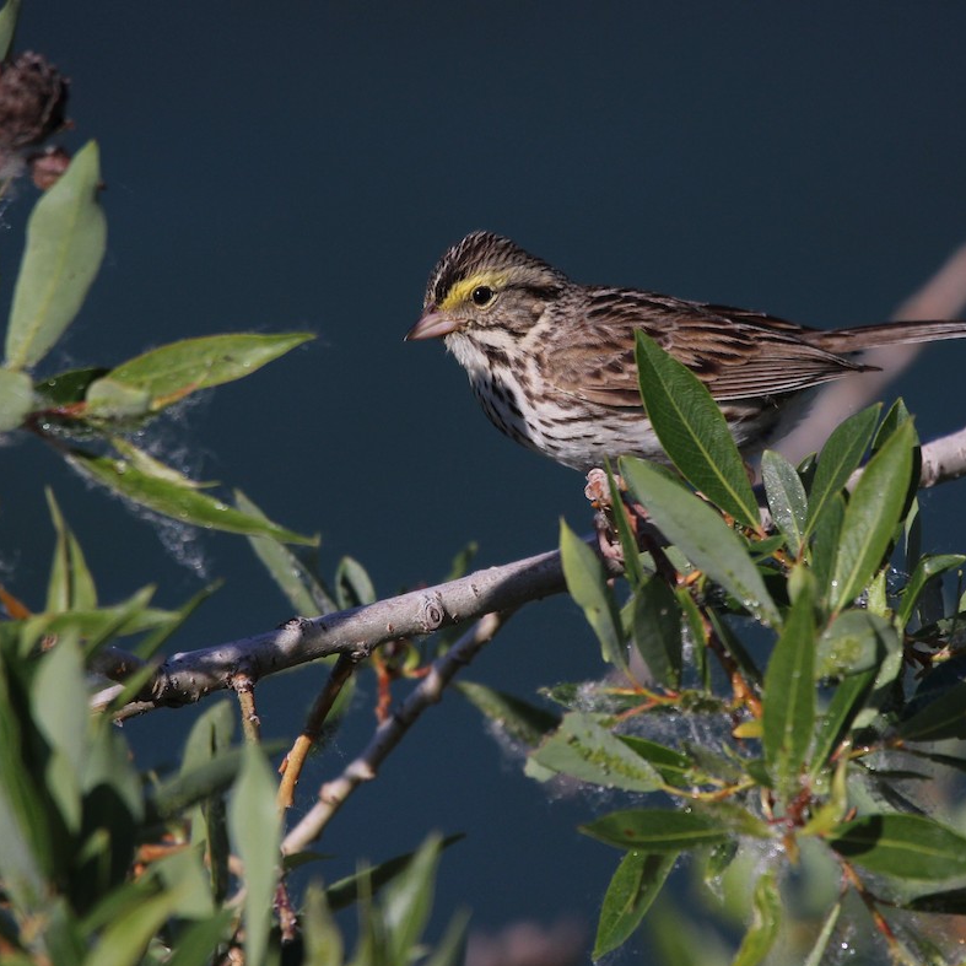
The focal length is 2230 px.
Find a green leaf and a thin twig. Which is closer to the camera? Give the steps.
Green leaf: at (172, 496), depth ≈ 41.2 cm
Thin twig: at (392, 733), depth ≈ 53.2 cm
Comparison: 41.2 < 53.2
Answer: green leaf
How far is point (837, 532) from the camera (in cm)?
42.4
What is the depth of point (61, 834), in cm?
37.7
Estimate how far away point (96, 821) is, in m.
0.381
